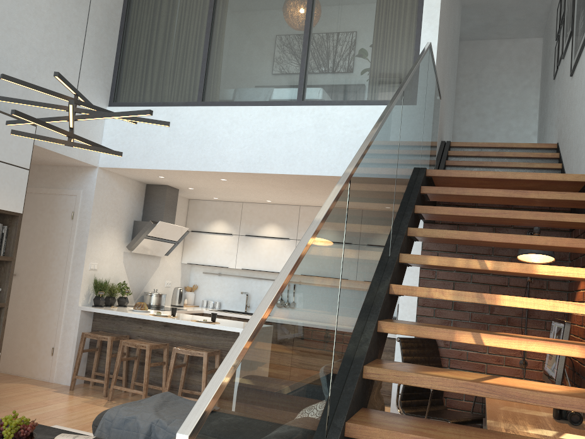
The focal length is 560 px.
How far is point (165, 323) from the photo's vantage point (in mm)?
5981

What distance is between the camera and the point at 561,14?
6.33 metres

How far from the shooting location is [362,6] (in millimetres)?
5578

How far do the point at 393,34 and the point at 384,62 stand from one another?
0.29 metres

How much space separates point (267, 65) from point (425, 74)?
2.25 meters

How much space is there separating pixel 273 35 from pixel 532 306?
4.23 meters

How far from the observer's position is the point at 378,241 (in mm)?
2668

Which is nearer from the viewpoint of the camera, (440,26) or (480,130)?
(440,26)

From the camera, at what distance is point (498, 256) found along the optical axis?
4815mm

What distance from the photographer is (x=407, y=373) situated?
87.4 inches

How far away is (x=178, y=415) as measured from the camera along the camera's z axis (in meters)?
3.57

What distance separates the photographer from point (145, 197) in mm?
7148

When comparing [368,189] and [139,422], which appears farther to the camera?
[139,422]

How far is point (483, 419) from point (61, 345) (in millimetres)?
4676

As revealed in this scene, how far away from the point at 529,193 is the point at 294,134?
2.58 m

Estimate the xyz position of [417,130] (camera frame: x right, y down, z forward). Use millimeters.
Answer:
(850, -606, 3800)

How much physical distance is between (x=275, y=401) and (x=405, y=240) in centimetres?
198

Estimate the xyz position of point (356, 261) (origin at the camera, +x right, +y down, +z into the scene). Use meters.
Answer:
(0.26, 0.17, 2.23)

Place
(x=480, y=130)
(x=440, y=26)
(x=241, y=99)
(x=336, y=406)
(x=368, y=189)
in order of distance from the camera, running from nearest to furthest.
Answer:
(x=336, y=406) → (x=368, y=189) → (x=440, y=26) → (x=241, y=99) → (x=480, y=130)

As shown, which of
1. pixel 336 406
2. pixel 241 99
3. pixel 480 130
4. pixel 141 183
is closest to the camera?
pixel 336 406

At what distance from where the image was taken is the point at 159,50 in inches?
247

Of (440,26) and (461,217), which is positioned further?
(440,26)

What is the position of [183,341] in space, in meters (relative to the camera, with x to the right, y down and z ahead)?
(-1.15, 1.29, 5.89)
